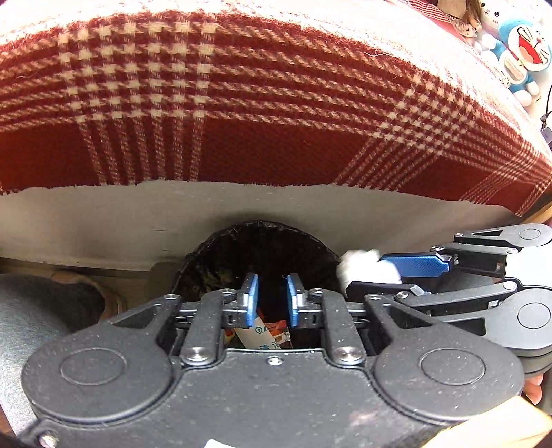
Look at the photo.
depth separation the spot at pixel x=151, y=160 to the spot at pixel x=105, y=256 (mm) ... 303
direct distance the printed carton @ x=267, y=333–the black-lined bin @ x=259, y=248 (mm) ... 141
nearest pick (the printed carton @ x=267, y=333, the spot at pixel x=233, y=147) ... spot at pixel x=233, y=147
